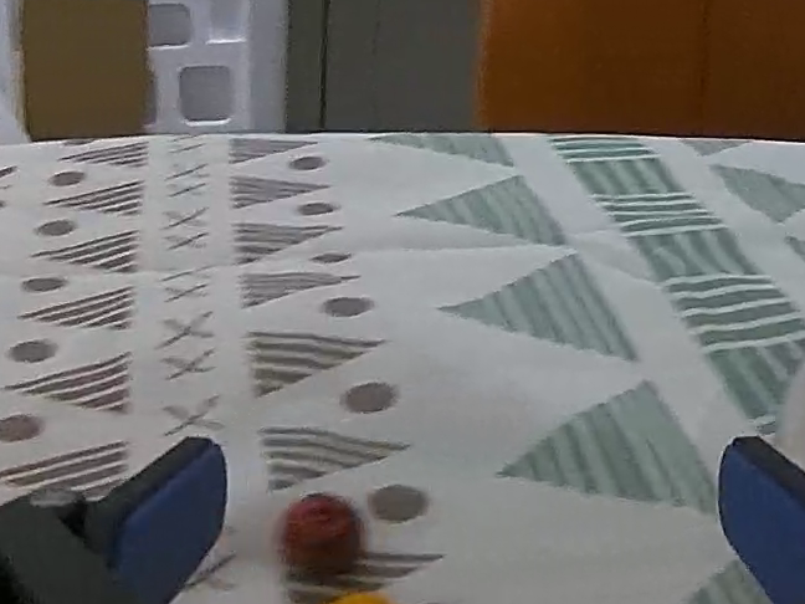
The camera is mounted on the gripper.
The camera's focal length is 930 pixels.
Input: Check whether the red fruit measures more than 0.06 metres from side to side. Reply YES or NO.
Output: NO
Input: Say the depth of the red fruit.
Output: 0.251 metres
